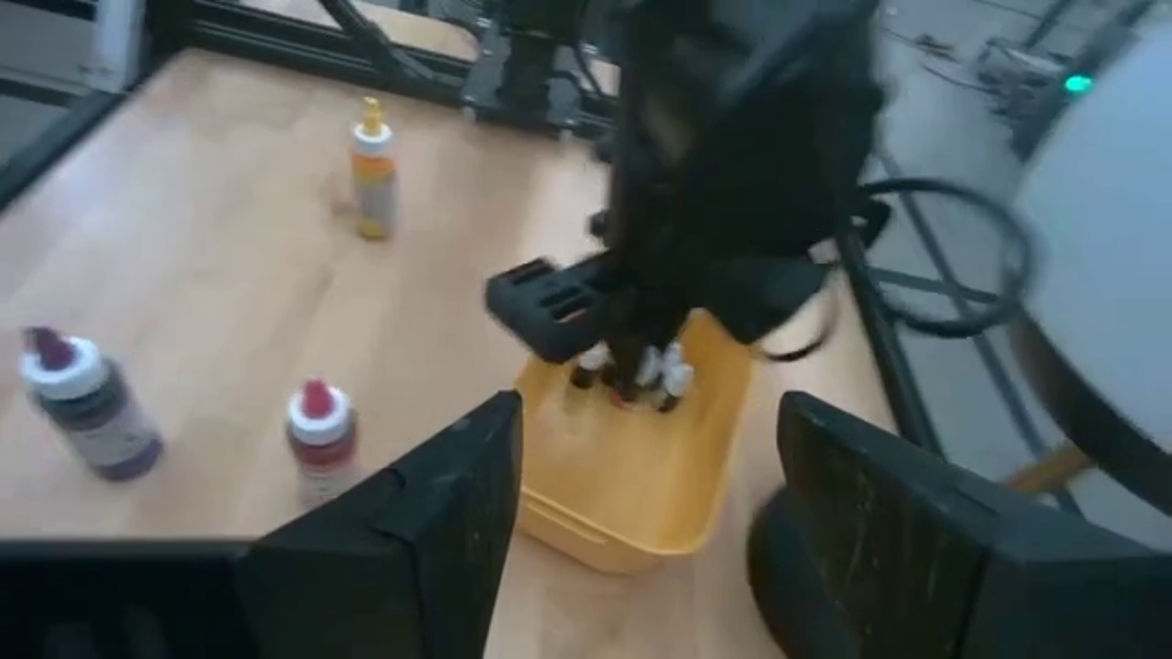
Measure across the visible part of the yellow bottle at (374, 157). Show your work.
Real size ≈ 11.4 cm
Opposite edges: (374, 99), (374, 238)
Apparent size = 238 - 99 = 139 px
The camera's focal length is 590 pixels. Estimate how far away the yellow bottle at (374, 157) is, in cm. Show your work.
Depth = focal length × real size / apparent size = 590 × 11.4 / 139 = 48.4 cm
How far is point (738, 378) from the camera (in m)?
0.419
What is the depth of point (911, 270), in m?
2.210
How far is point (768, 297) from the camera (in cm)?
25.2
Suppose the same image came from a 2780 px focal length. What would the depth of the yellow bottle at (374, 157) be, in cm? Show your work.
Depth = focal length × real size / apparent size = 2780 × 11.4 / 139 = 228.0 cm
